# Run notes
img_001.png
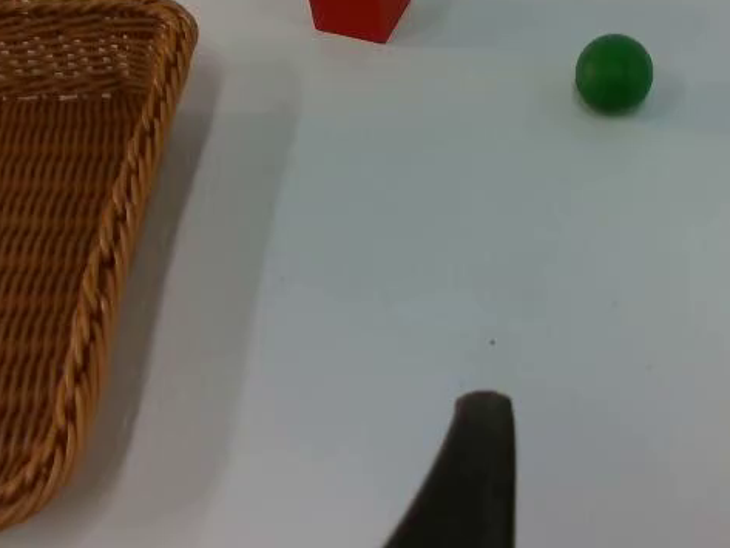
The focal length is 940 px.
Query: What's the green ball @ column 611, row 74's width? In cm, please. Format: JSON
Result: {"estimate_cm": 4.3}
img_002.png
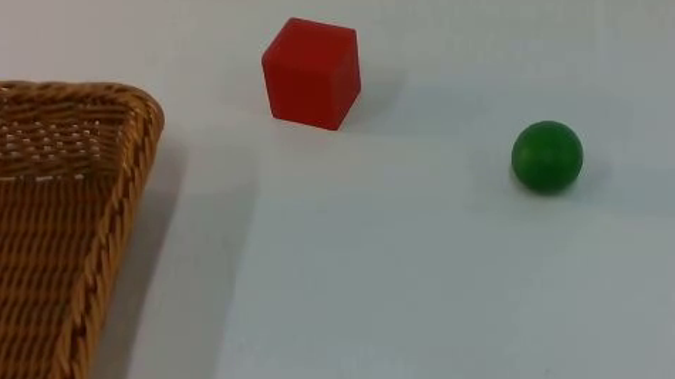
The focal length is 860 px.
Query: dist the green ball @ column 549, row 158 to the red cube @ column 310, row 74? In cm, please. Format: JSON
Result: {"estimate_cm": 16.1}
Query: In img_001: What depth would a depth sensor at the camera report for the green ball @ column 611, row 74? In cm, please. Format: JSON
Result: {"estimate_cm": 51.5}
